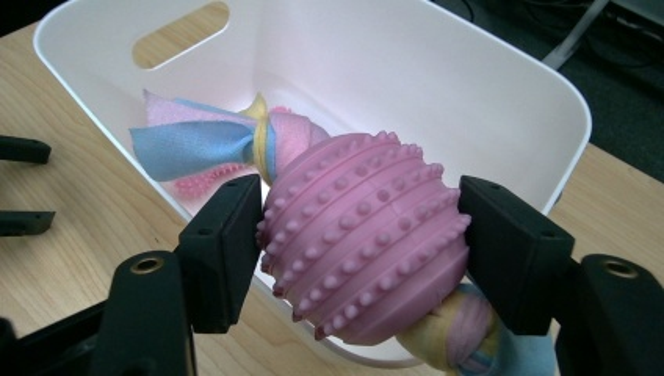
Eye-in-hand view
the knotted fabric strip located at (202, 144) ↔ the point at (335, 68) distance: 228 mm
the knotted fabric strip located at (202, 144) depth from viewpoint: 89 mm
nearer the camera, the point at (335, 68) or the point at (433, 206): the point at (433, 206)
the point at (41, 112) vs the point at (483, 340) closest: the point at (483, 340)
